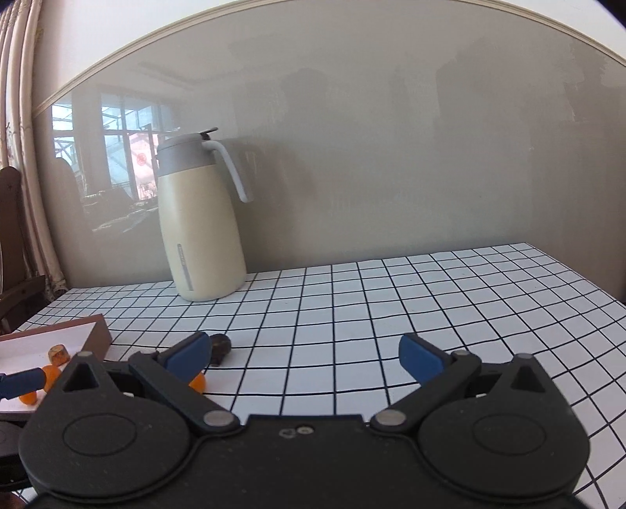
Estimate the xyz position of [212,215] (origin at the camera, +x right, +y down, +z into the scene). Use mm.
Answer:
(-143, -76, 424)

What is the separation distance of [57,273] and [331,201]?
0.766 meters

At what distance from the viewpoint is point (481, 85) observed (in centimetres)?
40.9

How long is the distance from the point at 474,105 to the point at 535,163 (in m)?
0.186

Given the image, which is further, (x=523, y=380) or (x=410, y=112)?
(x=410, y=112)

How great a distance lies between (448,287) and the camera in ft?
1.266

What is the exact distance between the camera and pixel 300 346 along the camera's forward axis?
316 mm

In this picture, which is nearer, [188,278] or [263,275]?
[188,278]

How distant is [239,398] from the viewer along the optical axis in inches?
9.73

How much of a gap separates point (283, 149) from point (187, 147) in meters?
0.177

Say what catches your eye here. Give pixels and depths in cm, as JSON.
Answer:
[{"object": "dark fruit", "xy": [221, 347], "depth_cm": 29.3}]

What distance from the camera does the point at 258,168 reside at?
50.9cm

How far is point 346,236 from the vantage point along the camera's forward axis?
53.7 centimetres

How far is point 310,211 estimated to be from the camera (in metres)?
0.527

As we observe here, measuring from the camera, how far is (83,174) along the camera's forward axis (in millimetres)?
533

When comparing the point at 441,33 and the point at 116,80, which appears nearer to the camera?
the point at 441,33

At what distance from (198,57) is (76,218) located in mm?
498

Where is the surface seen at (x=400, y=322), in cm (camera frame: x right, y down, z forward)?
(11.1, 6.7, 32.9)
